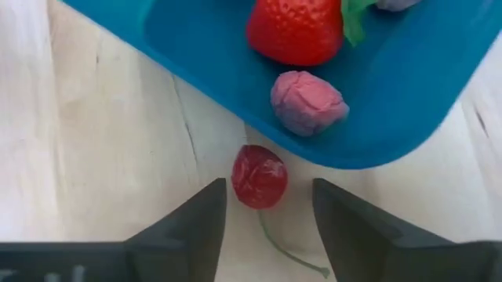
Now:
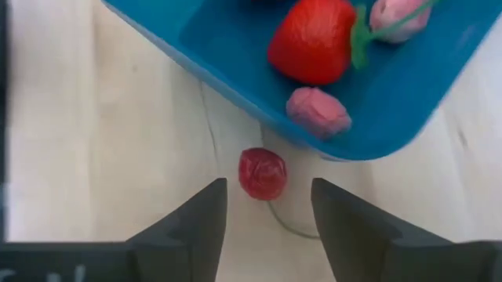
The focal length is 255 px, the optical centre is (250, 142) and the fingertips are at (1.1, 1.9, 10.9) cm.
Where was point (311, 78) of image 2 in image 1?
[298, 60]
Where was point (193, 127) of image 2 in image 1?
[167, 125]
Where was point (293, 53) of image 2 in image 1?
[275, 32]
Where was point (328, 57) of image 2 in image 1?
[317, 33]
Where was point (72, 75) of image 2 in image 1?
[29, 74]
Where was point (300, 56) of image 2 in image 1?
[283, 35]
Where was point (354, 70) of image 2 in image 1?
[350, 45]
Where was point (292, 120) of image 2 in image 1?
[277, 113]
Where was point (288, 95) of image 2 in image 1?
[272, 82]
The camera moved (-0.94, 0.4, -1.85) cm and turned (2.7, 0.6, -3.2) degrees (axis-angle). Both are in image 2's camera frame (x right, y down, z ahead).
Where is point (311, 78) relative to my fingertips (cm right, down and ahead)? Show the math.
In image 1: (298, 60)
Lens distortion: small
With the camera's turn undone = (298, 60) rotated by (-2.7, -0.6, 3.2) degrees = (299, 76)
Disparity in x = 299 - 311 = -12 px
Pixels from centre = 299 - 250 = 49 px
Depth = (focal length × move right - pixels from centre × move ahead) / disparity = (255 × (-0.94) - 49 × (-1.85)) / (-12) = (-239.7 - (-90.65)) / (-12) = -149.05 / (-12) = 12.4 cm
Right of the camera = (x - centre x) × depth / focal length = (311 - 250) × 12.4 / 255 = 3.0 cm
Down from the camera = (y - centre y) × depth / focal length = (78 - 142) × 12.4 / 255 = -3.1 cm
From the fingertips = (right, down, depth) - fingertips = (3.0, -3.1, 12.4) - (1.1, 1.9, 10.9) = (1.9, -5.0, 1.5) cm
Between the fingers? no
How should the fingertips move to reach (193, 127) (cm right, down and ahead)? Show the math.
In image 1: (167, 125)
Lens distortion: small
With the camera's turn undone = (167, 125) rotated by (-2.7, -0.6, 3.2) degrees = (165, 132)
Disparity in x = 165 - 193 = -28 px
Pixels from centre = 165 - 250 = -85 px
Depth = (focal length × move right - pixels from centre × move ahead) / disparity = (255 × (-0.94) - (-85) × (-1.85)) / (-28) = (-239.7 - 157.25) / (-28) = -396.95 / (-28) = 14.2 cm
Right of the camera = (x - centre x) × depth / focal length = (193 - 250) × 14.2 / 255 = -3.2 cm
Down from the camera = (y - centre y) × depth / focal length = (127 - 142) × 14.2 / 255 = -0.8 cm
From the fingertips = (right, down, depth) - fingertips = (-3.2, -0.8, 14.2) - (1.1, 1.9, 10.9) = (-4.3, -2.7, 3.3) cm
Between the fingers? no
